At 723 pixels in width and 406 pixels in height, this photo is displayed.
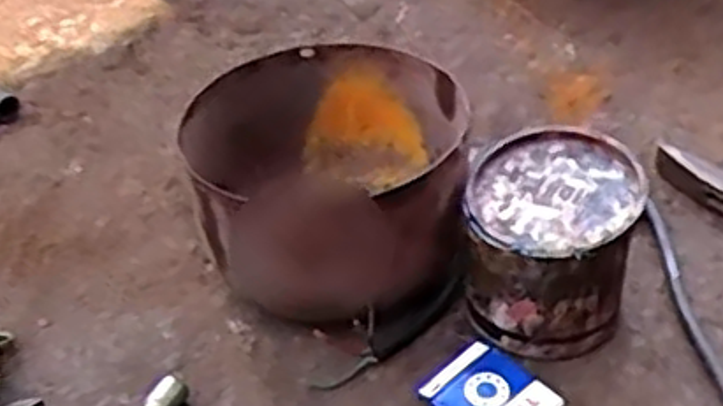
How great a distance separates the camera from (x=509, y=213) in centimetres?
72.3

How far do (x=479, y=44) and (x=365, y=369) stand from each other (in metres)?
0.418

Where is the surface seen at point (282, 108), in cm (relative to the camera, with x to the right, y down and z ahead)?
(-6.1, -7.4, 84.5)

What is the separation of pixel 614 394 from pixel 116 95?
0.584 m

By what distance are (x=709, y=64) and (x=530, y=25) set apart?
179 millimetres

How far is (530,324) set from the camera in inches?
28.24

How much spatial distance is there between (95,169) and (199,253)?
0.156 meters

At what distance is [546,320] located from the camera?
28.08 inches

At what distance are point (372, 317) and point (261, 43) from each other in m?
0.453

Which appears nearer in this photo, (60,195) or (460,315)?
(460,315)

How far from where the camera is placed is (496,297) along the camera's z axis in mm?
715

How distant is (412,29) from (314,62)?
25.4cm

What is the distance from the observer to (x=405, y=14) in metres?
1.096

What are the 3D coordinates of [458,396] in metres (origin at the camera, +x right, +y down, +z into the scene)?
(0.065, 0.130, 0.691)

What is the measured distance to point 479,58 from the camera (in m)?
1.015

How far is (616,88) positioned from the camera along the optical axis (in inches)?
38.88

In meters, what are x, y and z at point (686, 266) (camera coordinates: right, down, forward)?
(0.252, 0.049, 0.794)

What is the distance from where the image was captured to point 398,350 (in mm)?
750

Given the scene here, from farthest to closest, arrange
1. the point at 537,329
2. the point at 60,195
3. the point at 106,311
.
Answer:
1. the point at 60,195
2. the point at 106,311
3. the point at 537,329

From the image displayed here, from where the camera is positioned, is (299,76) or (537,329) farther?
(299,76)

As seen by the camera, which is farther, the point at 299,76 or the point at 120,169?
the point at 120,169

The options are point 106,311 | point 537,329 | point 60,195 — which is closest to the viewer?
point 537,329

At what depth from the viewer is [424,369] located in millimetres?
736
